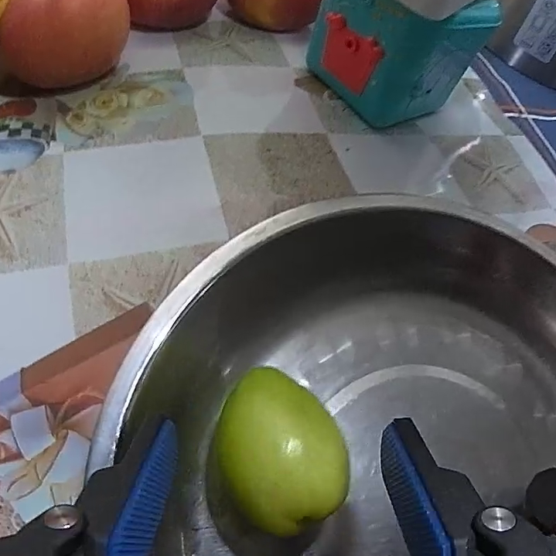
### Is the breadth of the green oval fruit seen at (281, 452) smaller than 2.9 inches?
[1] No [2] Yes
[2]

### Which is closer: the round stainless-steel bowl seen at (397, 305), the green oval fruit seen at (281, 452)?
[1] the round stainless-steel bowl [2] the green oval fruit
[2]

